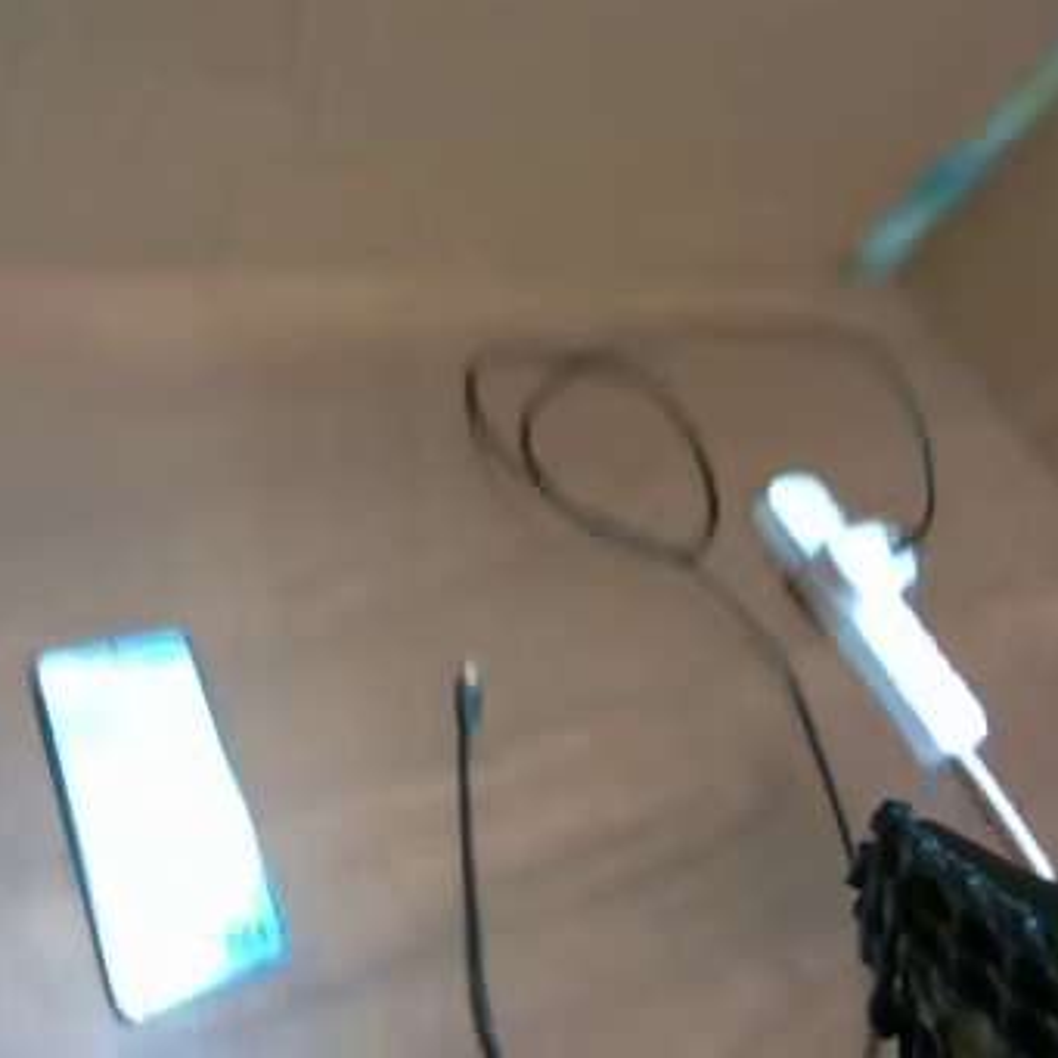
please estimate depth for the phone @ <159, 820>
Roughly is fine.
0.45 metres

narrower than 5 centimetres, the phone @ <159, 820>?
no

